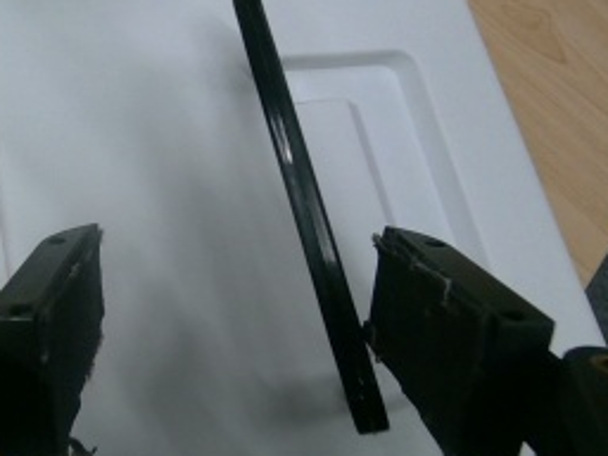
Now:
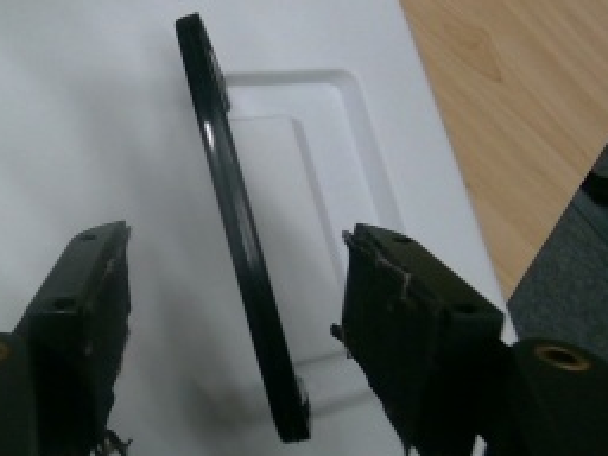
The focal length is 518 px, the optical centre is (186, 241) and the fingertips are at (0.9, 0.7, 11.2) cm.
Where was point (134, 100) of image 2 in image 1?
[186, 86]
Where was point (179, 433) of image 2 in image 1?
[235, 427]
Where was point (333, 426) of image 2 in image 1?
[403, 421]
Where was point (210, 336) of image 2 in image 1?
[270, 325]
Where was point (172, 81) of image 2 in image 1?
[225, 66]
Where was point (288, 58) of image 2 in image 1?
[344, 40]
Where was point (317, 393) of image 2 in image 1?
[382, 386]
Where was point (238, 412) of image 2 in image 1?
[305, 404]
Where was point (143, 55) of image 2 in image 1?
[195, 40]
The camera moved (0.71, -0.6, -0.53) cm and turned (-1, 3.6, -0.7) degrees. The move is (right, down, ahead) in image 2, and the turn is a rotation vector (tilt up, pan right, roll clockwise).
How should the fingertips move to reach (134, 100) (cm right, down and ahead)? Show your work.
In image 1: (186, 86)
Lens distortion: small
Without the rotation = (186, 86) rotated by (1, -3.6, 0.7) degrees = (155, 76)
Parallax in y = 76 - 100 = -24 px
Pixels from centre = 76 - 241 = -165 px
Depth = (focal length * move down - pixels from centre * move ahead) / parallax = (518 * (-0.6) - (-165) * (-0.53)) / (-24) = (-310.8 - 87.45) / (-24) = -398.25 / (-24) = 16.6 cm
Right of the camera = (x - centre x) * depth / focal length = (134 - 186) * 16.6 / 518 = -1.7 cm
Down from the camera = (y - centre y) * depth / focal length = (100 - 241) * 16.6 / 518 = -4.5 cm
From the fingertips = (right, down, depth) - fingertips = (-1.7, -4.5, 16.6) - (0.9, 0.7, 11.2) = (-2.6, -5.2, 5.4) cm
Would the fingertips close on that exact spot? no
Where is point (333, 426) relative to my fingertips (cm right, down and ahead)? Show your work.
In image 1: (403, 421)
Lens distortion: small
Without the rotation = (403, 421) rotated by (1, -3.6, 0.7) degrees = (362, 409)
Parallax in x = 362 - 333 = 29 px
Pixels from centre = 362 - 186 = 176 px
Depth = (focal length * move right - pixels from centre * move ahead) / parallax = (518 * 0.71 - 176 * (-0.53)) / 29 = (367.78 - (-93.28)) / 29 = 461.06 / 29 = 15.9 cm
Right of the camera = (x - centre x) * depth / focal length = (333 - 186) * 15.9 / 518 = 4.5 cm
Down from the camera = (y - centre y) * depth / focal length = (426 - 241) * 15.9 / 518 = 5.7 cm
From the fingertips = (right, down, depth) - fingertips = (4.5, 5.7, 15.9) - (0.9, 0.7, 11.2) = (3.6, 5.0, 4.7) cm
Would the fingertips close on that exact spot? no
